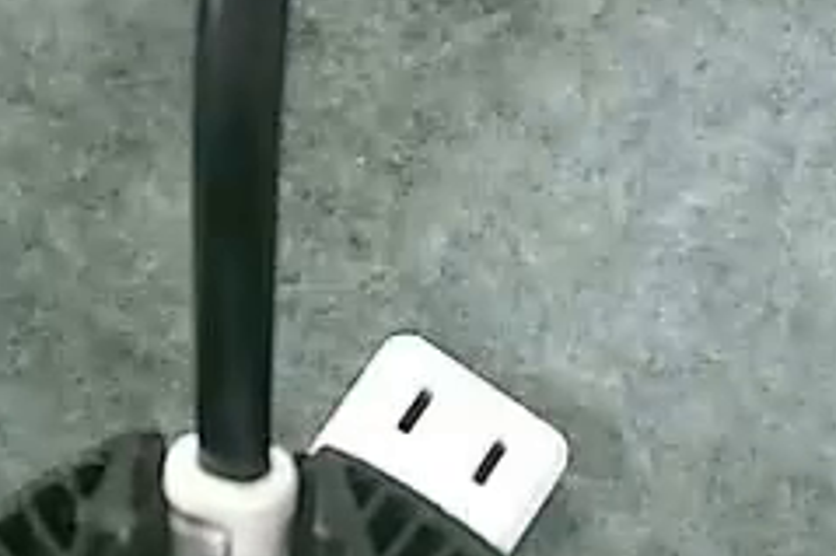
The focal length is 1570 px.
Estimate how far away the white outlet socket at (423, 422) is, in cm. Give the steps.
Actual size ≈ 3.0 cm
Opposite edges: (354, 383), (548, 494)
Size in pixels = √((548 − 354)² + (494 − 383)²) = 224 px
Distance = focal length × actual size / size in pixels = 1570 × 3.0 / 224 = 21.0 cm
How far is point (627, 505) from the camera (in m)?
0.227
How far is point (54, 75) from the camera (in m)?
0.245
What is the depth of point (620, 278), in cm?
23.5
